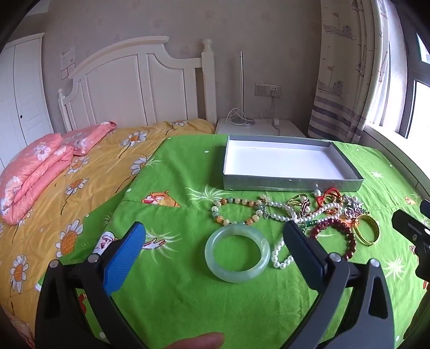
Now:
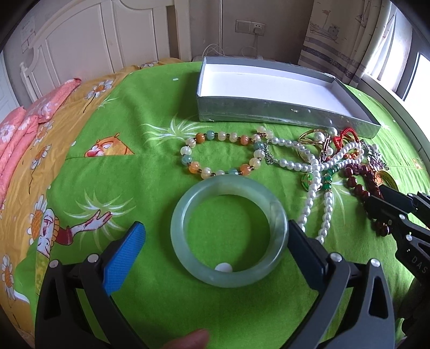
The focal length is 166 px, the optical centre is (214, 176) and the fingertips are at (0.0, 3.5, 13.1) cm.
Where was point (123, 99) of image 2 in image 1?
[168, 163]
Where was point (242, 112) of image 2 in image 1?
[252, 185]
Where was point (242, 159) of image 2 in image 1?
[248, 215]
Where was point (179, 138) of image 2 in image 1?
[210, 200]
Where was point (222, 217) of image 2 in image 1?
[233, 247]
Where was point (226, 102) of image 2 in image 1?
[242, 179]
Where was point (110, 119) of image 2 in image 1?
[160, 178]
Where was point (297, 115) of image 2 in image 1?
[291, 184]
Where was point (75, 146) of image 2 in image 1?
[131, 193]
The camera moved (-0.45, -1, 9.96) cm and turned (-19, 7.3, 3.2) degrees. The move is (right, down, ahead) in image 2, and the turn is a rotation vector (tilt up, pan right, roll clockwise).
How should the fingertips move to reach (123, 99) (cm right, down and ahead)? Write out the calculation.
Match in image 1: (168, 163)
Lens distortion: too large to triangulate
Estimated depth ≈ 22.3 cm
Right of the camera ≈ -15.0 cm
Down from the camera ≈ -12.9 cm
Offset = (right, down, depth) − fingertips = (-15.0, -12.9, 22.3) − (0.0, 3.5, 13.1) = (-15.0, -16.4, 9.2) cm
Between the fingers? no
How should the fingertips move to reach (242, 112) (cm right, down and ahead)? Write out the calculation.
Match in image 1: (252, 185)
Lens distortion: too large to triangulate
Estimated depth ≈ 17.2 cm
Right of the camera ≈ 3.1 cm
Down from the camera ≈ -7.1 cm
Offset = (right, down, depth) − fingertips = (3.1, -7.1, 17.2) − (0.0, 3.5, 13.1) = (3.1, -10.6, 4.1) cm
Between the fingers? no
